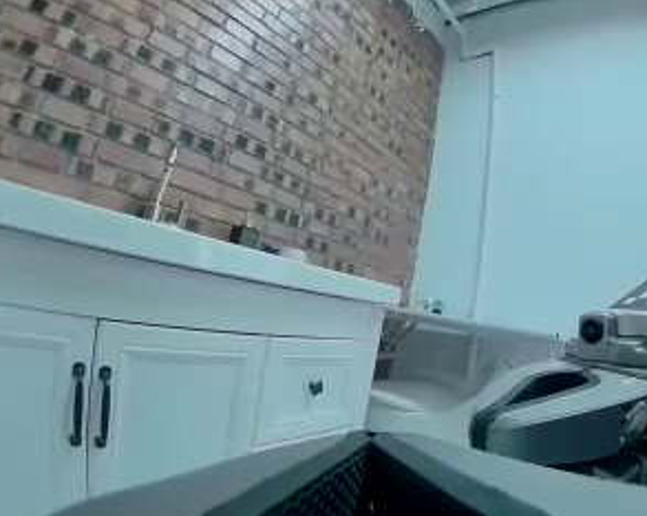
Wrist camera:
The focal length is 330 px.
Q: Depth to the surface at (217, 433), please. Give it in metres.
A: Its depth is about 0.551m.
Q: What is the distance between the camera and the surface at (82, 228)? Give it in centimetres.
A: Somewhere near 38.0cm.
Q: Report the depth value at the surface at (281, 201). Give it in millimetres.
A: Maybe 1213mm.
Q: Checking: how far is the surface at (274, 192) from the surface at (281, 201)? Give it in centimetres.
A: I get 4.1cm.
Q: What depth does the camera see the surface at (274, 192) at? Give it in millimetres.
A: Roughly 1193mm.
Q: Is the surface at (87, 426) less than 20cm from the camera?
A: Nope
